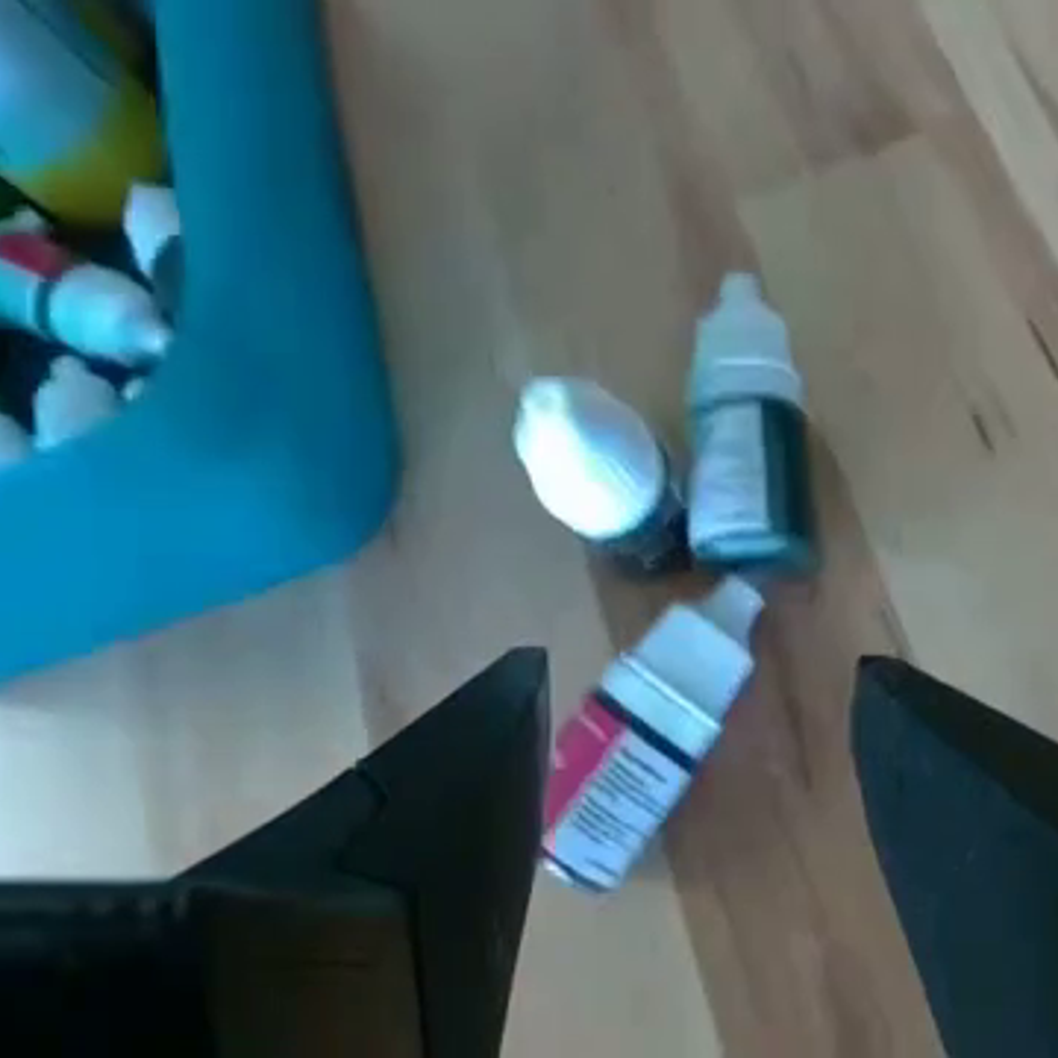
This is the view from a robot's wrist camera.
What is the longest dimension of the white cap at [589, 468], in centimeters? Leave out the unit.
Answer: 2.6
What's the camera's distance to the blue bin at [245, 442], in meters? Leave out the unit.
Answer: 0.137
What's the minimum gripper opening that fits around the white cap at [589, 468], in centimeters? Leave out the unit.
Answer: 1.8
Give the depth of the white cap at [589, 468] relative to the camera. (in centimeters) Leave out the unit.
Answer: 12.6
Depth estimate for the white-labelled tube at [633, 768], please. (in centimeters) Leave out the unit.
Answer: 12.9
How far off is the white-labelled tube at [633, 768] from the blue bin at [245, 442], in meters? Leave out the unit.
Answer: 0.072
